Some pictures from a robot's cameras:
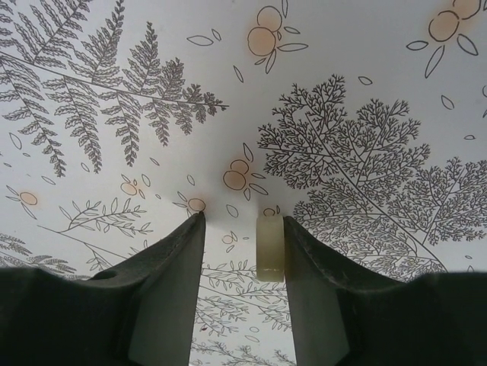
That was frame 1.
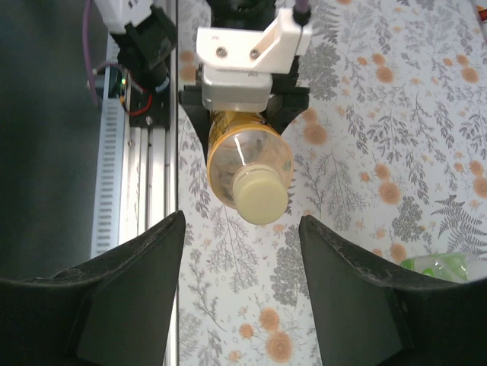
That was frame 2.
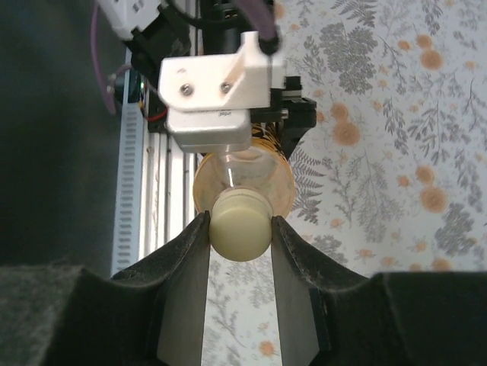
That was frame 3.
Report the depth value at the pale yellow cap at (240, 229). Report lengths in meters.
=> 0.136 m
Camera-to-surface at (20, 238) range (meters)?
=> 0.449 m
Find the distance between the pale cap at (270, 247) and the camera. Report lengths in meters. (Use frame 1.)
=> 0.139 m
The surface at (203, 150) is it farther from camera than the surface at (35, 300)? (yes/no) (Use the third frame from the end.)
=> yes
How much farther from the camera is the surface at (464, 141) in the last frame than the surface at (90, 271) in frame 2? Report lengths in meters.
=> 0.423 m
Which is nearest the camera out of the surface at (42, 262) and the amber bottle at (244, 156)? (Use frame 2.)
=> the amber bottle at (244, 156)
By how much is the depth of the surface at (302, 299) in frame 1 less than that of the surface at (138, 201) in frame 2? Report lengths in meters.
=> 0.397 m
